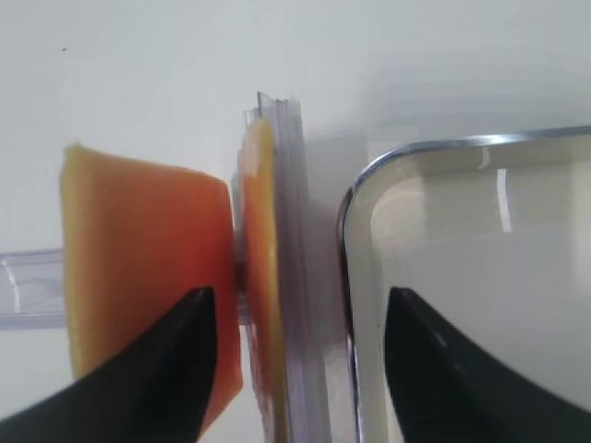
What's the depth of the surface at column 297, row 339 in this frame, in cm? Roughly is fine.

About 18 cm.

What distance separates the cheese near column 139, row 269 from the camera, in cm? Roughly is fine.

Maybe 11 cm.

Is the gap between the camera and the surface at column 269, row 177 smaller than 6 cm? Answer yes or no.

No.

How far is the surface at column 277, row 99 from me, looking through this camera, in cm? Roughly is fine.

It's roughly 18 cm from the lens.

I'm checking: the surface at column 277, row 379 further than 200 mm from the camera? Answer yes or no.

No.

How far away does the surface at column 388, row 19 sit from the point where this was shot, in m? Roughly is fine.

Close to 0.17 m.

